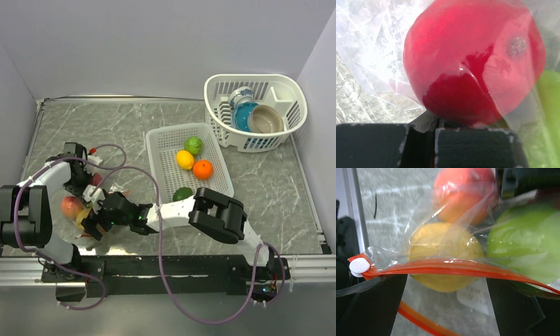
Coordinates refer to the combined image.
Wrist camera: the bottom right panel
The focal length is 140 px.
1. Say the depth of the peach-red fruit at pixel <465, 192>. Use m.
That's 0.153 m.
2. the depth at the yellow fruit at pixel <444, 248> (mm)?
Maybe 136 mm.
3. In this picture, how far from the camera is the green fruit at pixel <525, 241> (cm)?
About 12.5 cm from the camera.
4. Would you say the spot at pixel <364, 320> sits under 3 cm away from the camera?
No.
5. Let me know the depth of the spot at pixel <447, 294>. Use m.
About 0.180 m.
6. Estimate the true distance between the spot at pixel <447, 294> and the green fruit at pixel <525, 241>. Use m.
Around 0.112 m, point to point.
